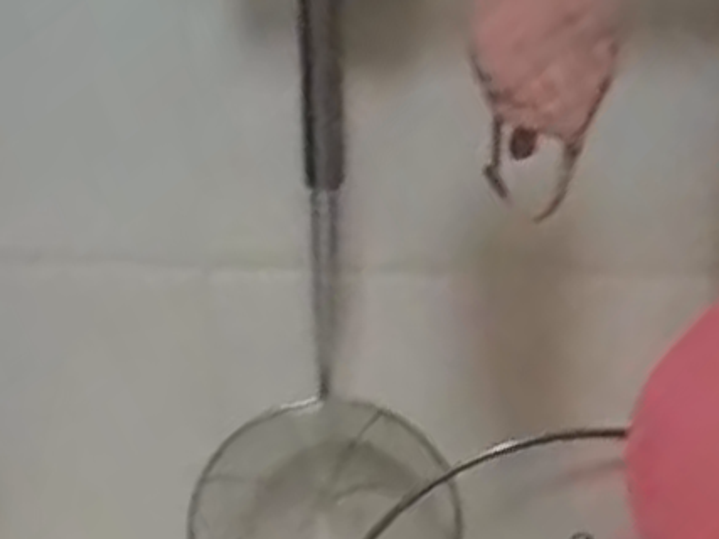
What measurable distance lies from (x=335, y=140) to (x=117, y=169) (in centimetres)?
14.8

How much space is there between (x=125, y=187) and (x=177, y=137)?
1.86 inches

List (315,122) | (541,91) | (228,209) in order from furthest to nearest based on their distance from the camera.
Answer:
(228,209) > (315,122) > (541,91)

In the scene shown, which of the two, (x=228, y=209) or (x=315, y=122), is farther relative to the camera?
(x=228, y=209)

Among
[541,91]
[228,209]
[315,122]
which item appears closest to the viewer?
[541,91]

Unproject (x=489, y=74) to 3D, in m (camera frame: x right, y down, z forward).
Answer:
(0.054, -0.081, 0.539)

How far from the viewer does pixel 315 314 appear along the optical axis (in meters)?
0.683

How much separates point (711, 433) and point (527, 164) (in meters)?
0.166

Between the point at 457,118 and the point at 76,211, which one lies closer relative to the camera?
the point at 457,118

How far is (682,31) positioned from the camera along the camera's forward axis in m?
0.597

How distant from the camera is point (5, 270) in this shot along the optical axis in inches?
29.13

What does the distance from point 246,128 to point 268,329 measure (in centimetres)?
11.5

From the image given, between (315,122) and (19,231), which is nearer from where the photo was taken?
(315,122)

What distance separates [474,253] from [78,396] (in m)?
0.252

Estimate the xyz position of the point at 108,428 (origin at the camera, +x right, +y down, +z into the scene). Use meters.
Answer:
(-0.152, 0.096, 0.761)

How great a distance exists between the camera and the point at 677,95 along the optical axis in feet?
2.029

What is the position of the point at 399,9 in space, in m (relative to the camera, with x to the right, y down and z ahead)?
(0.019, -0.125, 0.627)

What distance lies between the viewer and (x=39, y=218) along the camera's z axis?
28.51 inches

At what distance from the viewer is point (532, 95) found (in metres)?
0.523

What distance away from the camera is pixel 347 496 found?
2.524 ft

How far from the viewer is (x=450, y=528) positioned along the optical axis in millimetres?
762

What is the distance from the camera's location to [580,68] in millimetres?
529

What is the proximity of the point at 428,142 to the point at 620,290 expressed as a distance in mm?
134
